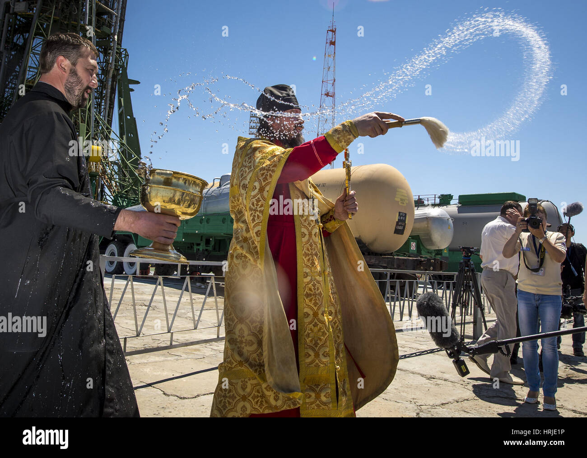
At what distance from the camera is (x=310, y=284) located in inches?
84.5

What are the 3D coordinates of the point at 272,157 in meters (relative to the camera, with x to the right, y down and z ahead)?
(-0.10, -0.34, 2.00)

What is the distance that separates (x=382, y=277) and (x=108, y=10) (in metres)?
17.1

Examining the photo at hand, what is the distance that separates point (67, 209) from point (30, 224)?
0.63 ft

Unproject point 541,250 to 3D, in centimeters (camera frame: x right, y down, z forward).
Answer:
(231, 20, 389)

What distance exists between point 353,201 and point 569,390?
367cm

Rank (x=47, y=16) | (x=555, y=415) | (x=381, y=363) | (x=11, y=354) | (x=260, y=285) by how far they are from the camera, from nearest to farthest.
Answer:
(x=11, y=354) → (x=260, y=285) → (x=381, y=363) → (x=555, y=415) → (x=47, y=16)

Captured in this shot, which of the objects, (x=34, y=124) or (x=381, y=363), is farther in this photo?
(x=381, y=363)

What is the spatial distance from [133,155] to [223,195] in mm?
10315

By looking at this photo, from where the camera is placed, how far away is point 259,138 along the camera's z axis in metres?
2.27

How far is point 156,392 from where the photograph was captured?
3.49m

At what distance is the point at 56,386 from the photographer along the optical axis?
135cm

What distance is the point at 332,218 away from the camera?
98.3 inches

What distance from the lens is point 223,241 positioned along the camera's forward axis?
14148 millimetres

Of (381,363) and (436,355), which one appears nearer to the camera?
(381,363)

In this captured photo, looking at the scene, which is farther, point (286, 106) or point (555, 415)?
point (555, 415)

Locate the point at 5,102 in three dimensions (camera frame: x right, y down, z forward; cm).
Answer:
(-1233, -541, 1783)

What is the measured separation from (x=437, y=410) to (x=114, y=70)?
21.6m

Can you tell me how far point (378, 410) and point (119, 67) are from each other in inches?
845

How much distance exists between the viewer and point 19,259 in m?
1.33

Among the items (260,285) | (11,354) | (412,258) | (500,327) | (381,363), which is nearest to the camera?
(11,354)

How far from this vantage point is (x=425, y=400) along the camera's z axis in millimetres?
3615

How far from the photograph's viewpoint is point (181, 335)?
5973mm
